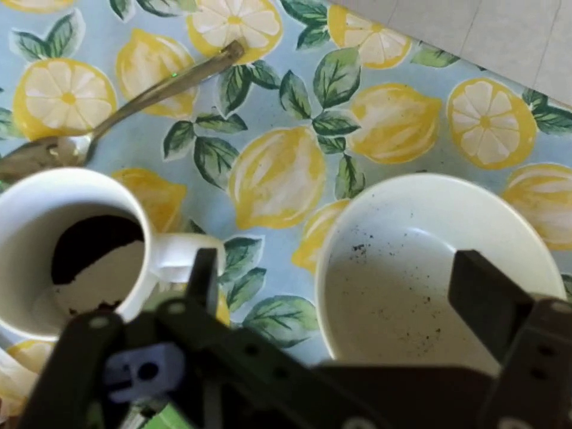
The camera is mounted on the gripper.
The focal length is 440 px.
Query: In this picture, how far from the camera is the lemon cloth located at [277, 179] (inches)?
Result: 12.9 inches.
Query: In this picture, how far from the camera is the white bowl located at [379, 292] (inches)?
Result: 12.1 inches.
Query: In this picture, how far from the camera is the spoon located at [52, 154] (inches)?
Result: 11.2 inches.
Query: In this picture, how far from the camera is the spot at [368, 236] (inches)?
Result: 12.2 inches.
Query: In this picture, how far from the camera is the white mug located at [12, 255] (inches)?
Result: 8.9 inches.
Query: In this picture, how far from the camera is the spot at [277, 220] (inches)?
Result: 12.6 inches.
